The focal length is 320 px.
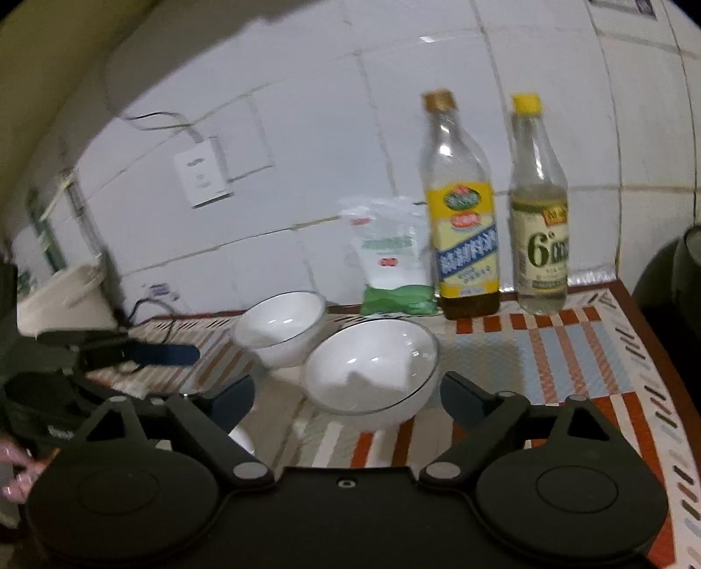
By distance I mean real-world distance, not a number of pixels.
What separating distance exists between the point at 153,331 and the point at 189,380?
26.1 centimetres

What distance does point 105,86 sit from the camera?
0.380 metres

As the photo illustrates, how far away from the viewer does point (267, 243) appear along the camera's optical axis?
48.0 centimetres

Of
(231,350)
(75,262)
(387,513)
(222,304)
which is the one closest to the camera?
(387,513)

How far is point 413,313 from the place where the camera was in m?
0.407

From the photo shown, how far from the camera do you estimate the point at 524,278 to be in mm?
335

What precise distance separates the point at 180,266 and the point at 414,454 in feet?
1.710

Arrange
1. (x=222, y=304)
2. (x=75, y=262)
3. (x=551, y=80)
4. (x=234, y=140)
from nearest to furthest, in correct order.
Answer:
(x=551, y=80), (x=234, y=140), (x=222, y=304), (x=75, y=262)

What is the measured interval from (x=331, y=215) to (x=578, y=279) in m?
0.353

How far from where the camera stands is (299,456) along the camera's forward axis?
26.9cm

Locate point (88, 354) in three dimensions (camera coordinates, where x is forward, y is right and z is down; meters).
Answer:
(0.169, -0.175, 0.035)

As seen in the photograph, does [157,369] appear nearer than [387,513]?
No

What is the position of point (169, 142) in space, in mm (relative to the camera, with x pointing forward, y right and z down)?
(424, -284, -260)

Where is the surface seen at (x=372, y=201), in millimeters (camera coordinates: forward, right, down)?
(401, 35, -129)

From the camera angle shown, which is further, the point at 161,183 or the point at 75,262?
the point at 75,262

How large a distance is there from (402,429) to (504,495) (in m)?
0.235

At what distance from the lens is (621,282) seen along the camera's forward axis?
33.0 cm

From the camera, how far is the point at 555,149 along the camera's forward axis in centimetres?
29.6

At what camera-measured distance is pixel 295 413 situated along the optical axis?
319mm

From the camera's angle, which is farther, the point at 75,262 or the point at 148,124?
the point at 75,262

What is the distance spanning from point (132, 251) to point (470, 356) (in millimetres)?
656

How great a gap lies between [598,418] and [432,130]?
328mm

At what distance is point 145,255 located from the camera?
57.4cm
